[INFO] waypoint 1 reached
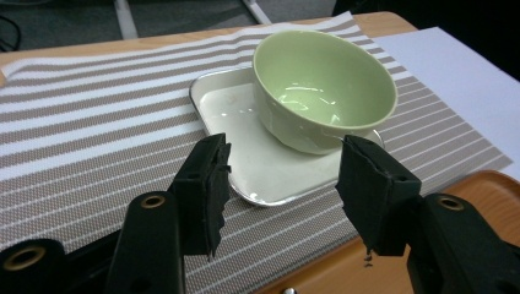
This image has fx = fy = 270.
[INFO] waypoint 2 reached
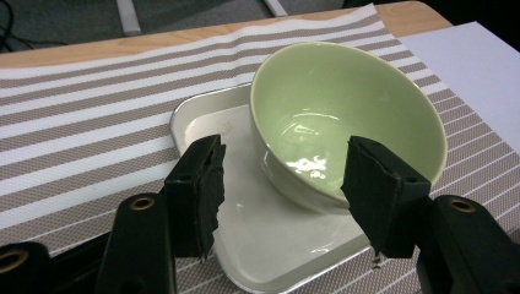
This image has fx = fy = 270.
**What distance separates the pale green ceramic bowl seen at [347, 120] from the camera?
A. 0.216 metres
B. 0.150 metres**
A

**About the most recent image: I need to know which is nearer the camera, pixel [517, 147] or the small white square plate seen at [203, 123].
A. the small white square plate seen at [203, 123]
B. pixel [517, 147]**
A

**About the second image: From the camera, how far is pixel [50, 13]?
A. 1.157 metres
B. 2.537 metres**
A

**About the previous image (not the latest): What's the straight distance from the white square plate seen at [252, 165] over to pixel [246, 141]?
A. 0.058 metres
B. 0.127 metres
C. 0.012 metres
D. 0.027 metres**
D

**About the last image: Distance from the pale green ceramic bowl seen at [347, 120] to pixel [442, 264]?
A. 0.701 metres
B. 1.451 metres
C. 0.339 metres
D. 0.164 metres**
D

